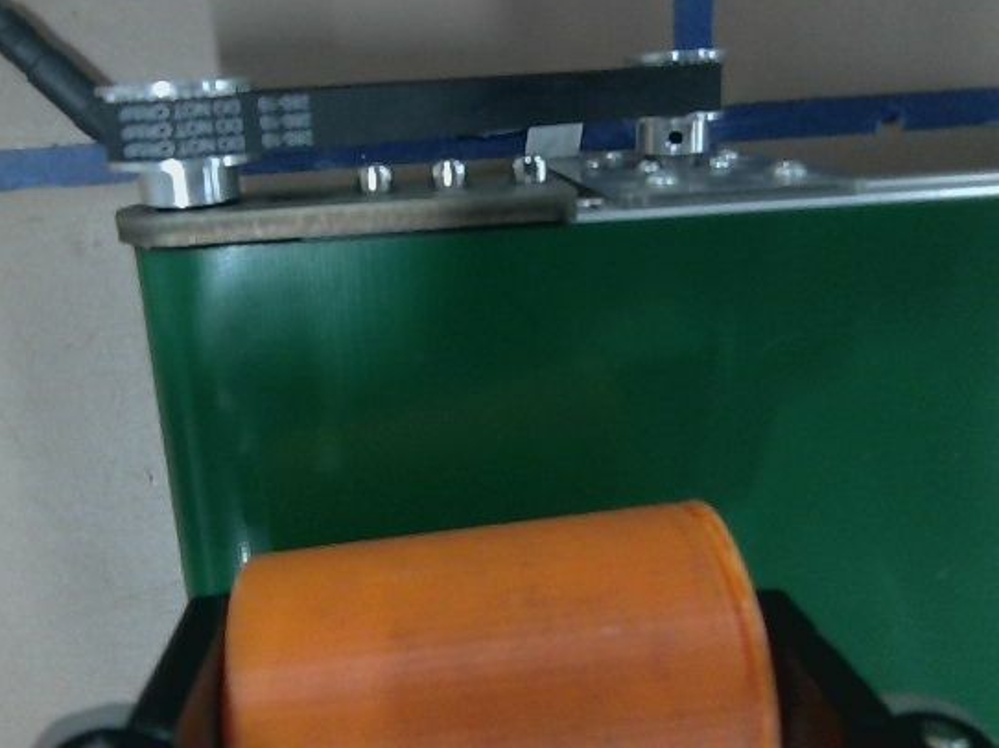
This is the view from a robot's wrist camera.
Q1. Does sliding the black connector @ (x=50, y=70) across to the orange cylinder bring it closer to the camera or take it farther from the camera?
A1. Closer.

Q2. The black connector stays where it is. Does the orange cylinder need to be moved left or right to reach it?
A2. Left.

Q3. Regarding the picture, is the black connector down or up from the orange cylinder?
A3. Up.

